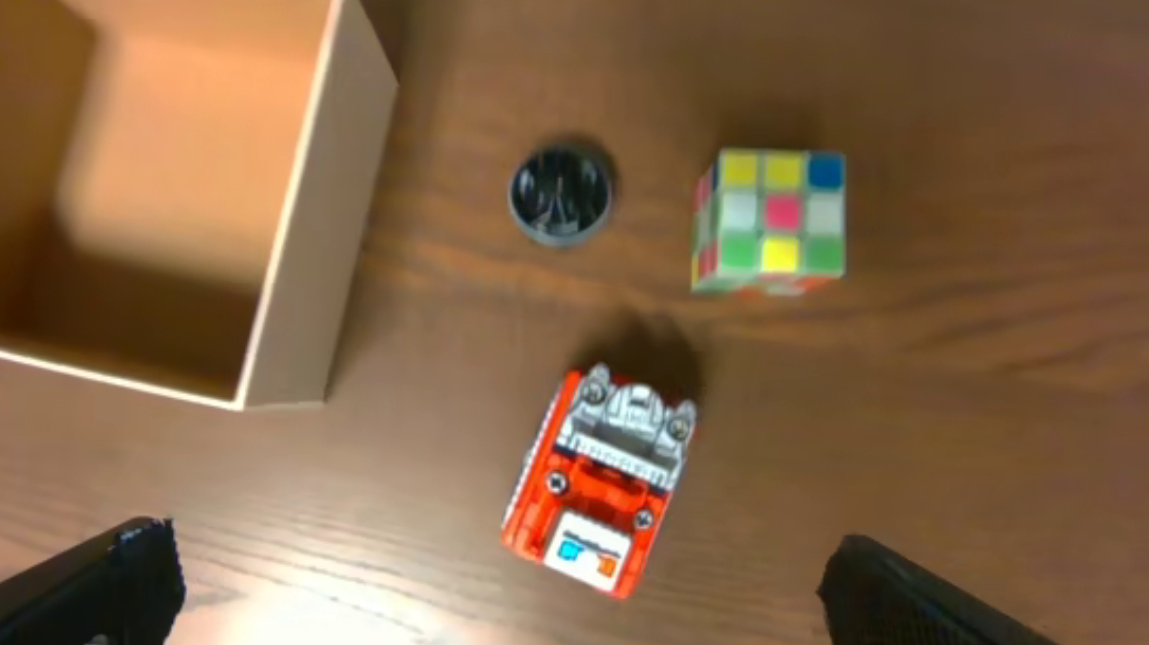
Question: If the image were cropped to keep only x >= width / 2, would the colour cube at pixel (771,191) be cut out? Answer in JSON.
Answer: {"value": "no"}

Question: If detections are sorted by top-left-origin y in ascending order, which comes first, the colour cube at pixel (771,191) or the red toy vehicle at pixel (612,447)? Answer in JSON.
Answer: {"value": "the colour cube"}

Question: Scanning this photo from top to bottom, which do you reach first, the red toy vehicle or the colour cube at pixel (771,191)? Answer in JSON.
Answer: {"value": "the colour cube"}

